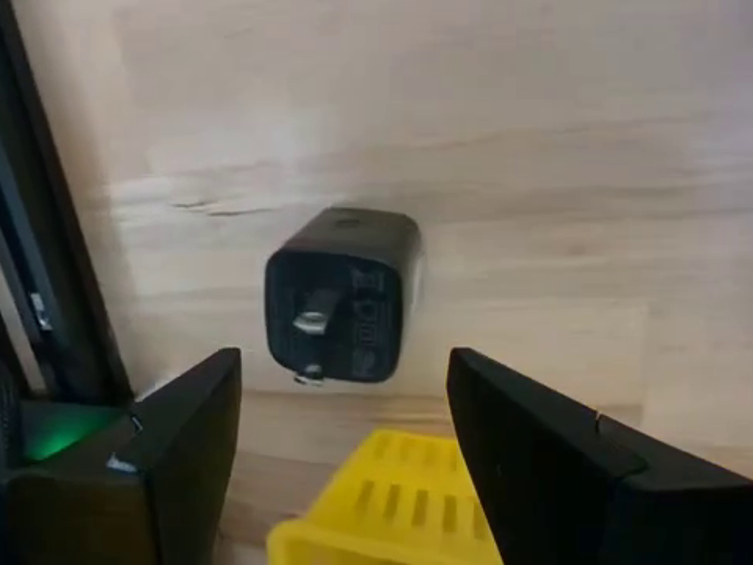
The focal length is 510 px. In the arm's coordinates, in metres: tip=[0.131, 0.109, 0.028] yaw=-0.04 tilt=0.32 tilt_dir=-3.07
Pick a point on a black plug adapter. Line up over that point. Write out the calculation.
Black plug adapter: at (339, 273)
Spot straight below the gripper: (366, 354)
Offset right in the image ≈ -0.007 m
Offset up in the image ≈ 0.020 m
Image right, in the arm's axes = (cos(yaw), sin(yaw)) = (cos(-0.04), sin(-0.04)) = (0.999, -0.040)
Image up, in the arm's axes = (-sin(yaw), cos(yaw)) = (0.040, 0.999)
Move = offset right · image right + offset up · image up = -0.007 · (0.999, -0.040) + 0.020 · (0.040, 0.999) = (-0.006, 0.020) m
Goal = tip + move = (0.131, 0.109) + (-0.006, 0.020) = (0.125, 0.129) m
Length of the move = √((-0.006)² + 0.020²) = 0.021 m
Lined up to begin with (within 0.02 m)? 0.021 ≥ 0.02, so no
